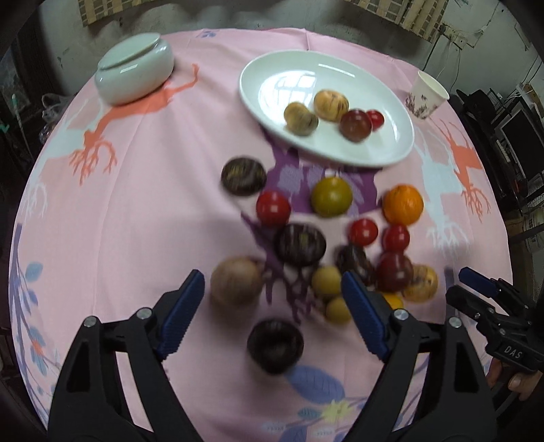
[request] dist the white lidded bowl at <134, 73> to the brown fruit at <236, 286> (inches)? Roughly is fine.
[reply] 12 in
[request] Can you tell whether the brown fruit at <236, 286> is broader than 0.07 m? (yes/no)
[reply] no
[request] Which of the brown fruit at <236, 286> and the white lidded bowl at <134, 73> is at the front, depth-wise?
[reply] the brown fruit
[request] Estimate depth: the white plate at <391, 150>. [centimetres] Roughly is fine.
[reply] 24 cm
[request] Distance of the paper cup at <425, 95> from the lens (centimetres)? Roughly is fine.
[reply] 24 cm
